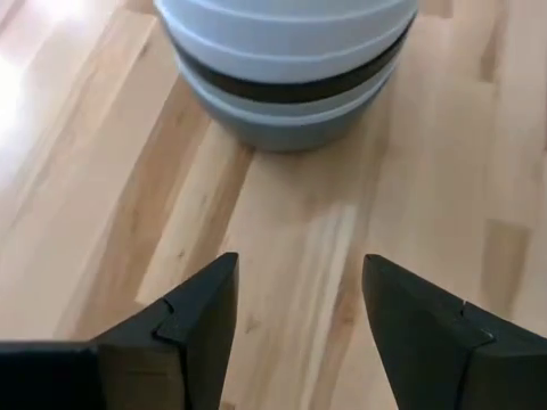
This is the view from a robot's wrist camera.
To aim the arm at the top white bowl located at [267, 40], jog it 1.3 cm left and 7.0 cm up.
The forward offset of the top white bowl located at [267, 40] from the gripper's fingertips along the approach axis is 8.8 cm.
